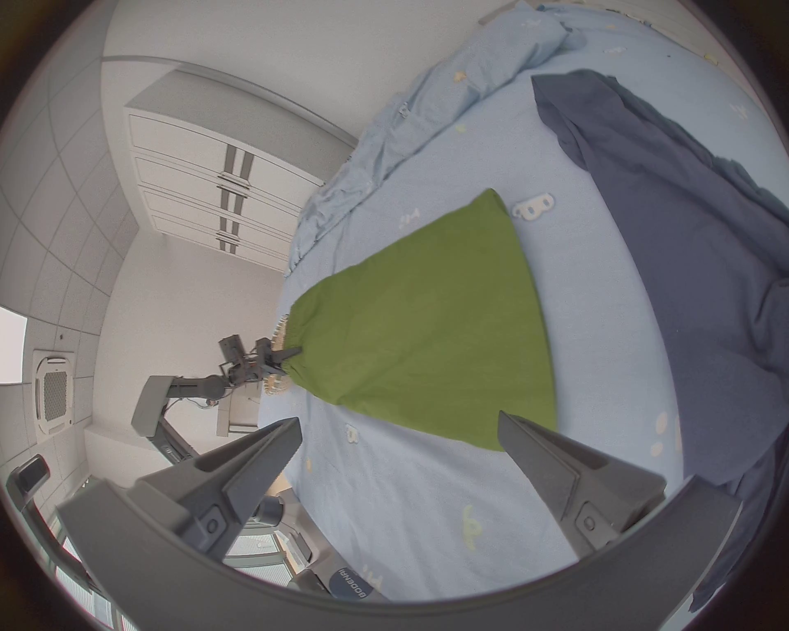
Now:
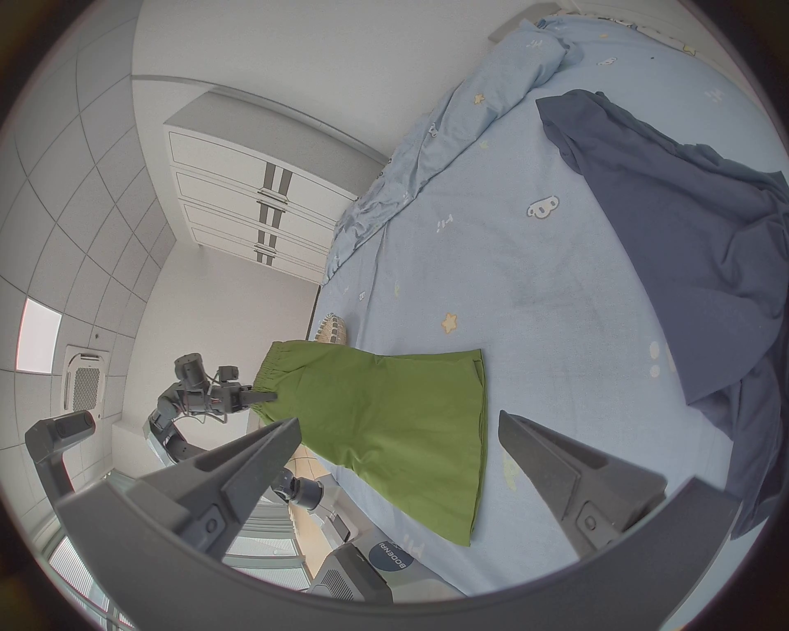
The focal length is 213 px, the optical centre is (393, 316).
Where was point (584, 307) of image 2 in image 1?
[580, 350]
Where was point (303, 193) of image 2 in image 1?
[266, 178]
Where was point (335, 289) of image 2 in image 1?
[296, 283]
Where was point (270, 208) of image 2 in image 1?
[231, 194]
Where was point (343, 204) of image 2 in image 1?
[308, 189]
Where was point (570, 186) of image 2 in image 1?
[569, 183]
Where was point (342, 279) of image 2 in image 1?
[302, 272]
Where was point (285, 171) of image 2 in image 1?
[247, 154]
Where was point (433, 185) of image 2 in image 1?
[401, 173]
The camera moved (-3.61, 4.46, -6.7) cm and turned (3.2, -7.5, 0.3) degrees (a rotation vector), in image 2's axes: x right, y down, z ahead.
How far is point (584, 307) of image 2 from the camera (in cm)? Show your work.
Same point in image 1: (580, 350)
Lens distortion: too large to triangulate
Depth ≈ 18.5 cm
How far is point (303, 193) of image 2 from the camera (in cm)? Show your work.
Same point in image 1: (266, 178)
Lens distortion: too large to triangulate
Depth ≈ 130.6 cm
